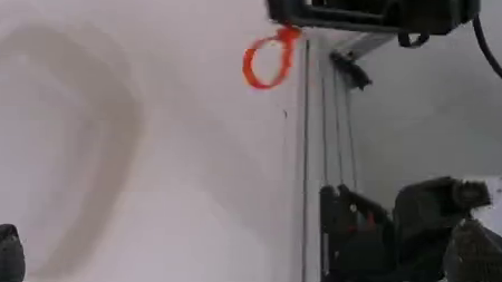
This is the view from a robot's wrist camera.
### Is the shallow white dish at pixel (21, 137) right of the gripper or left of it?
Left.

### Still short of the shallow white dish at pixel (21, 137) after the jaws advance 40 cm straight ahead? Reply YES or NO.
NO.

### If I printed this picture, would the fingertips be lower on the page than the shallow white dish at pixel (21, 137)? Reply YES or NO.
YES.

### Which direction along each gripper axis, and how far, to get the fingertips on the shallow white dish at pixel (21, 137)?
15.8 cm left, 10.1 cm down, 20.2 cm forward.

